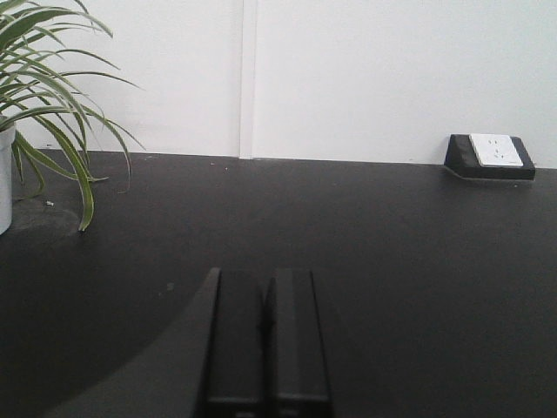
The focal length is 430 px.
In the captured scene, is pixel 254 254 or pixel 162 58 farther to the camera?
pixel 162 58

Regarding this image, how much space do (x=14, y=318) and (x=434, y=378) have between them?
36.0 cm

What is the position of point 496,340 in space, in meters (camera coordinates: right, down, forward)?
(0.204, 0.135, 0.390)

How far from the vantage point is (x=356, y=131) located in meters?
0.890

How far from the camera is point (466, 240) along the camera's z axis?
22.86 inches

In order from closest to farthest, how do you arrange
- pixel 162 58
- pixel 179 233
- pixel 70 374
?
pixel 70 374 < pixel 179 233 < pixel 162 58

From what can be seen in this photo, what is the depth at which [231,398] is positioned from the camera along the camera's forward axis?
0.074 metres

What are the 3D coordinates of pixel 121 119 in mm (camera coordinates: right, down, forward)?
(-290, -140, 851)

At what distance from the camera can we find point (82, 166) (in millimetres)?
590

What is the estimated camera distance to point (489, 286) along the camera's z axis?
47.6 cm

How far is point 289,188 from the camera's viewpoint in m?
0.729

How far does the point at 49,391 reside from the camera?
1.020ft

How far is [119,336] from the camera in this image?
1.209 feet

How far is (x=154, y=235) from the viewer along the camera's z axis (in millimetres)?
546

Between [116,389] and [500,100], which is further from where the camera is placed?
[500,100]

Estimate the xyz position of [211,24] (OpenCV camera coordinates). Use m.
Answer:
(-0.107, -0.308, 0.802)

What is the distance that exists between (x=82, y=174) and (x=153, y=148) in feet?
0.966

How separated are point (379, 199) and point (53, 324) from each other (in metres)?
0.503

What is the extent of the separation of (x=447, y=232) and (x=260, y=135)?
421 mm

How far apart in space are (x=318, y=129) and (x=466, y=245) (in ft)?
1.323

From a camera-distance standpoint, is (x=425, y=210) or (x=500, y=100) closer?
(x=425, y=210)

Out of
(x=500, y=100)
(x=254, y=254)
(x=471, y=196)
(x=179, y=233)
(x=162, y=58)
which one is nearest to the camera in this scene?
(x=254, y=254)
